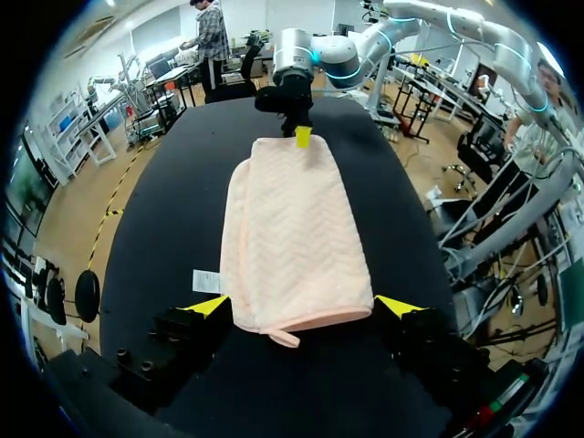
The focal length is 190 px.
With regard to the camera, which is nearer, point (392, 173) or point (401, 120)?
point (392, 173)

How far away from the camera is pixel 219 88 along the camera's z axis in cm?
139.7

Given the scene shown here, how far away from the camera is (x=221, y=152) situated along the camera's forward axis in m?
0.404

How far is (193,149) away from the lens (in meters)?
0.414

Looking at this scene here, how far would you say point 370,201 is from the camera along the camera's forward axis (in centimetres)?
34.7

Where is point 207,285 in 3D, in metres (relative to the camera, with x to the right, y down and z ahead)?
(-0.128, 0.083, 0.240)

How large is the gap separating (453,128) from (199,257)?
4.180 meters

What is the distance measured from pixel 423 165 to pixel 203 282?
2.070m

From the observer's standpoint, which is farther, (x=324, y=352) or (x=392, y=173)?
(x=392, y=173)

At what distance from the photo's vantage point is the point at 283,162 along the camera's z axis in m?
0.328

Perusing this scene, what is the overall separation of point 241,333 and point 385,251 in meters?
0.251

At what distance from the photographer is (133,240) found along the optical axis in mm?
272

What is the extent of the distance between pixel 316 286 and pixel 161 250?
0.868 ft

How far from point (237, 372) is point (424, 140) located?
259.8cm

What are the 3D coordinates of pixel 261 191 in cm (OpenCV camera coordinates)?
(-6.1, -5.5, 30.1)

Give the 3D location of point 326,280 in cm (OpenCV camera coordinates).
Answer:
(3.2, 6.5, 22.4)

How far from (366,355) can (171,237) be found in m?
0.359

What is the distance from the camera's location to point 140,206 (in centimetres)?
31.4

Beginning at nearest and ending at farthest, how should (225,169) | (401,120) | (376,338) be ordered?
1. (376,338)
2. (225,169)
3. (401,120)

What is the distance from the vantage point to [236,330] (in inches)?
8.69

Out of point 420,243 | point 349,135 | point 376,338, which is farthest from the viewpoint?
point 349,135

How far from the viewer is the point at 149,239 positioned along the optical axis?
277 millimetres

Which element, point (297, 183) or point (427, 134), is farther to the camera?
point (427, 134)
